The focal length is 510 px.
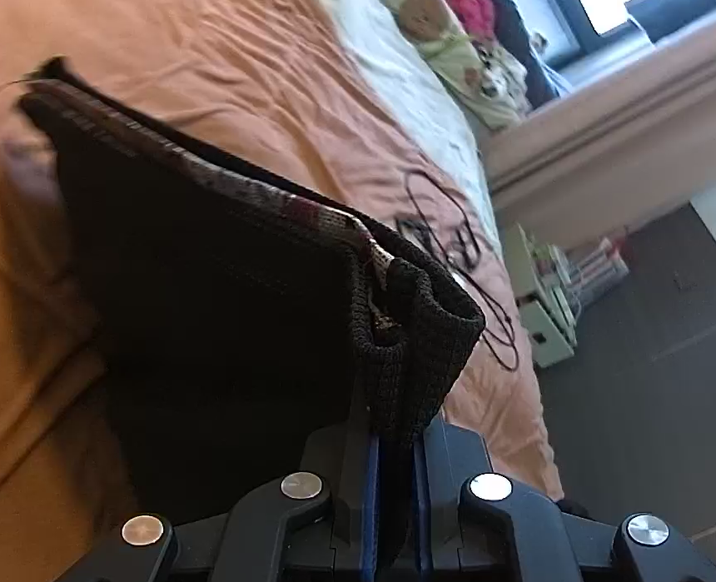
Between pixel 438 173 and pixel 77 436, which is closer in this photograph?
pixel 77 436

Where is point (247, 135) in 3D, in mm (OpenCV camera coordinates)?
(-113, -156, 496)

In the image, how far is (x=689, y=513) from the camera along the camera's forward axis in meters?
1.270

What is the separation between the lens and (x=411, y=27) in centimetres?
148.0

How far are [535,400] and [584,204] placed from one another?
1157 millimetres

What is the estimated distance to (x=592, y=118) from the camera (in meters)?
1.542

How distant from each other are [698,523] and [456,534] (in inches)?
67.32

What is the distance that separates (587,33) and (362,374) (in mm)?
2722

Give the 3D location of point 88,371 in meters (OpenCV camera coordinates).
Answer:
(-0.155, 0.049, 0.264)

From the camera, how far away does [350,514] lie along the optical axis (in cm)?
7.5

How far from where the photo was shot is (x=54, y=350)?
253 mm

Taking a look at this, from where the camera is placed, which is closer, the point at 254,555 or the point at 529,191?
the point at 254,555

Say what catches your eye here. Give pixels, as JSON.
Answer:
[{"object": "black knit pants", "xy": [220, 291]}]

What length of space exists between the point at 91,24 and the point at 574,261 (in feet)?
5.938

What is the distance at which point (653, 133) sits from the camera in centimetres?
156.7

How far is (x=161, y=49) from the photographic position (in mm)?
425

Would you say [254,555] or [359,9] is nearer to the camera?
[254,555]

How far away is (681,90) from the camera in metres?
1.433
